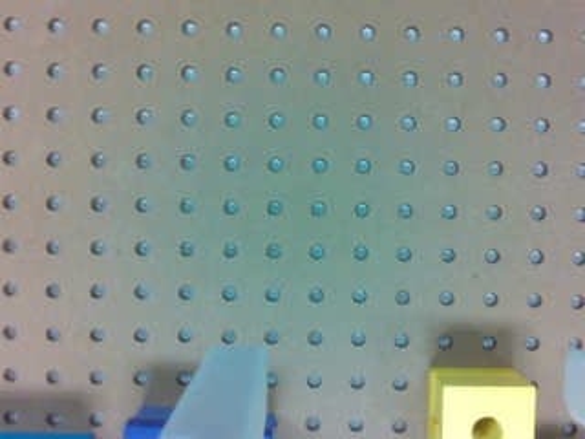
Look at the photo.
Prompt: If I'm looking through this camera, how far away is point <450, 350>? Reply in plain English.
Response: Point <450, 350> sits 32.0 cm from the camera.

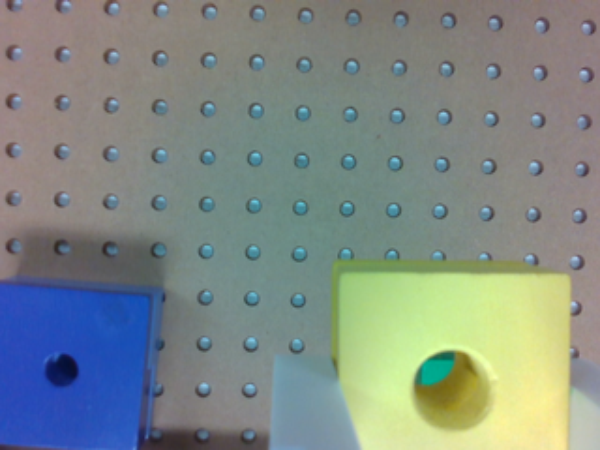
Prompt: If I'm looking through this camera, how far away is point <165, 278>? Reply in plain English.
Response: Point <165, 278> sits 30.2 cm from the camera.

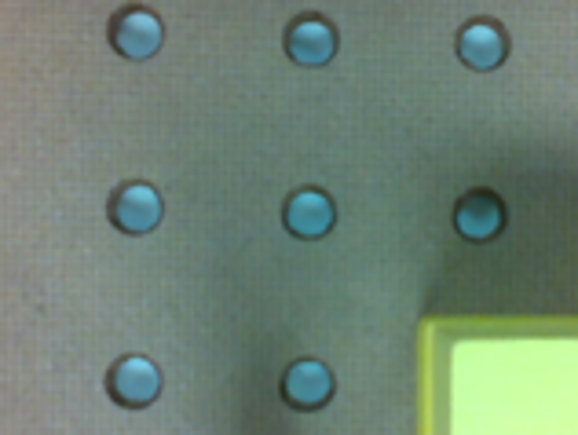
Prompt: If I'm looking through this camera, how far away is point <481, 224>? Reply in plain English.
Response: Point <481, 224> sits 16.3 cm from the camera.

